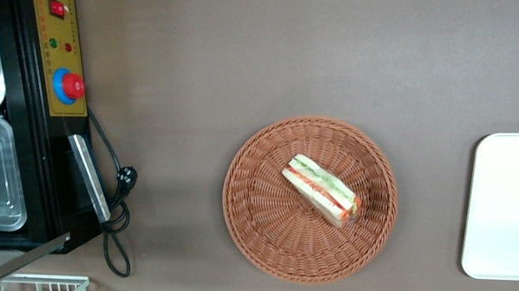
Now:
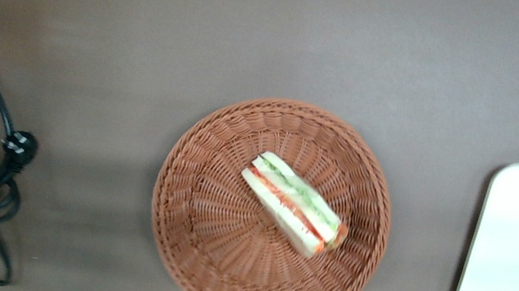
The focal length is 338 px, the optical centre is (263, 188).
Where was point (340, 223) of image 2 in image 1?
[356, 196]
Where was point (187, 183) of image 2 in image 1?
[244, 185]
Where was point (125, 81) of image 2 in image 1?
[191, 120]
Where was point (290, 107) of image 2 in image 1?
[309, 121]
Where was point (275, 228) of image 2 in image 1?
[312, 209]
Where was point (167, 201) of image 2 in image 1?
[232, 200]
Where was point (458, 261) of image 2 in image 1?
[461, 216]
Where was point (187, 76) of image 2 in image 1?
[233, 109]
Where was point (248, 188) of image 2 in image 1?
[288, 182]
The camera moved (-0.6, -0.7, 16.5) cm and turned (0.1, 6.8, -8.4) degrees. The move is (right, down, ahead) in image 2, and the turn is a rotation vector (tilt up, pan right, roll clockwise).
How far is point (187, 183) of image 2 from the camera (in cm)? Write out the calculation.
Match in image 1: (244, 185)
Lens distortion: small
With the camera's turn undone = (244, 185) rotated by (-0.1, -6.8, 8.4) degrees = (204, 180)
Parallax in x = 204 - 187 = 17 px
Pixels from centre = 204 - 263 = -59 px
Depth = (focal length × move right - pixels from centre × move ahead) / parallax = (338 × (-0.6) - (-59) × 16.5) / 17 = (-202.8 - (-973.5)) / 17 = 770.7 / 17 = 45.3 cm
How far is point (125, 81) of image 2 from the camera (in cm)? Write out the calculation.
Match in image 1: (191, 120)
Lens distortion: small
With the camera's turn undone = (191, 120) rotated by (-0.1, -6.8, 8.4) degrees = (159, 105)
Parallax in x = 159 - 125 = 34 px
Pixels from centre = 159 - 263 = -104 px
Depth = (focal length × move right - pixels from centre × move ahead) / parallax = (338 × (-0.6) - (-104) × 16.5) / 34 = (-202.8 - (-1716)) / 34 = 1513.2 / 34 = 44.5 cm
